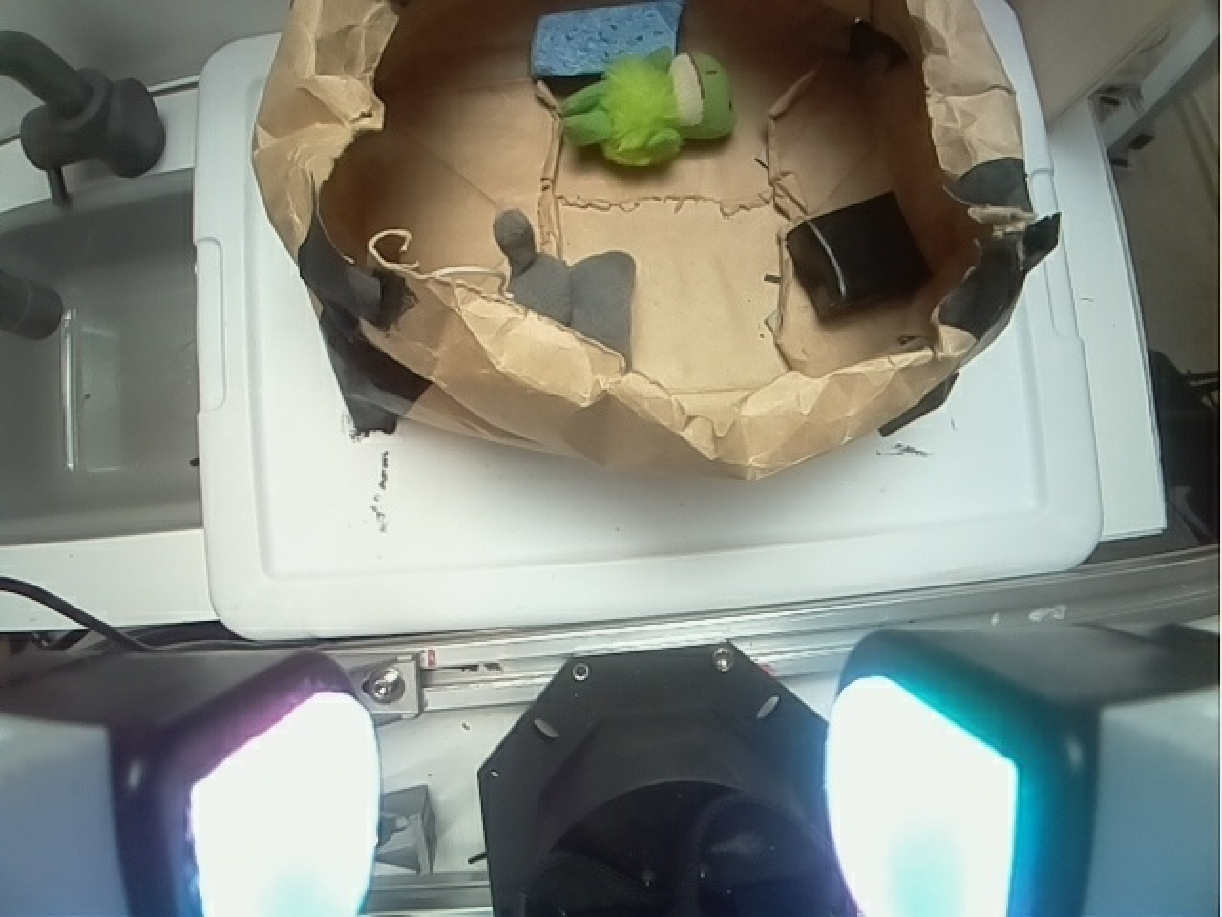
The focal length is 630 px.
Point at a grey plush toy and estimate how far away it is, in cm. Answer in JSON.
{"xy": [587, 295], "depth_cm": 25.4}
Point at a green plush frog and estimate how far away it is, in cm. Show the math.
Pixel: (652, 104)
Opposite edges: (563, 127), (729, 92)
Size in the image = √((729 − 563)² + (127 − 92)²) = 170 px
True size ≈ 7.4 cm
Depth = focal length × true size / size in the image = 630 × 7.4 / 170 = 27.4 cm
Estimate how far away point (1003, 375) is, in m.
0.283
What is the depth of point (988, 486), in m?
0.280
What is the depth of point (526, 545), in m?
0.283
